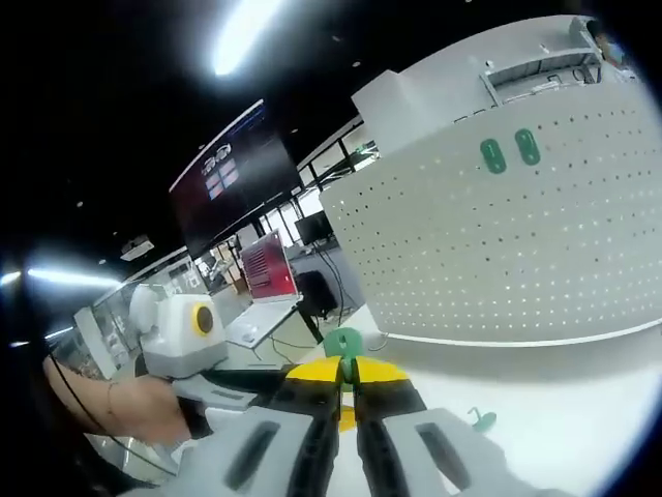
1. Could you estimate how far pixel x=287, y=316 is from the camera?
25.6in
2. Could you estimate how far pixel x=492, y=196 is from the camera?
9.1in
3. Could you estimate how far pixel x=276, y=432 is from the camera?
1.7in
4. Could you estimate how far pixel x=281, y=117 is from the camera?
101.1in
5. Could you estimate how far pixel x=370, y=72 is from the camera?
82.9in
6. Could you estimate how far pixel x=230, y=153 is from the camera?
23.8in
